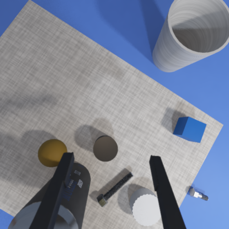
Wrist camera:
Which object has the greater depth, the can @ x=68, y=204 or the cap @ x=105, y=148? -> cap
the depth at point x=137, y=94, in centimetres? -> 26.2
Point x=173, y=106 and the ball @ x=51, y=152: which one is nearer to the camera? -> ball @ x=51, y=152
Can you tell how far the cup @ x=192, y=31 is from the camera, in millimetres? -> 236
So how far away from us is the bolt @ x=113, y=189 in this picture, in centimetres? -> 23.7
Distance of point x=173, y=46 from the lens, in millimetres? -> 187
